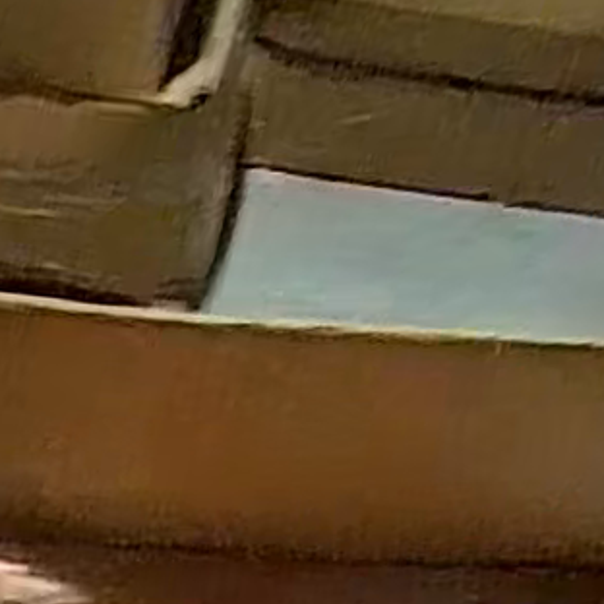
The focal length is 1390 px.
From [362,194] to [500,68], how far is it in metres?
0.15

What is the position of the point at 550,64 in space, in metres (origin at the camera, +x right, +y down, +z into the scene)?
(0.185, -0.178, 1.069)

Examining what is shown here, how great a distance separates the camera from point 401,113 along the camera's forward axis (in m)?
1.10

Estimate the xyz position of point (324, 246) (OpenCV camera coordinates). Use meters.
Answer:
(0.017, -0.044, 1.118)

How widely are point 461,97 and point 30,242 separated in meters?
0.35

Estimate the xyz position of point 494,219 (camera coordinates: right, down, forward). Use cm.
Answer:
(15.4, -6.6, 113.8)

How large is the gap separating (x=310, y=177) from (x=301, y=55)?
124 millimetres

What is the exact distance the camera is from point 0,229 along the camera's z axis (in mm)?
971

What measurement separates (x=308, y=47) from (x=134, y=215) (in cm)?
20.2

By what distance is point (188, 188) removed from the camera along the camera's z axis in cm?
94.9

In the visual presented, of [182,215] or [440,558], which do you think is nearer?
[440,558]

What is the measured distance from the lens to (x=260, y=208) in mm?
1138

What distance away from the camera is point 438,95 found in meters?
1.09

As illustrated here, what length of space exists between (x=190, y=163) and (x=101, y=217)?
81mm

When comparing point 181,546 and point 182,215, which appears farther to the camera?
point 182,215

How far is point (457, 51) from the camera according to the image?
1.05m

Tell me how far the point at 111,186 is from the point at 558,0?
13.92 inches

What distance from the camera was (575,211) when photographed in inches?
45.43

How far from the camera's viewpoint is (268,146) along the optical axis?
1138 mm

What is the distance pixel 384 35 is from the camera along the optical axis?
1.04m
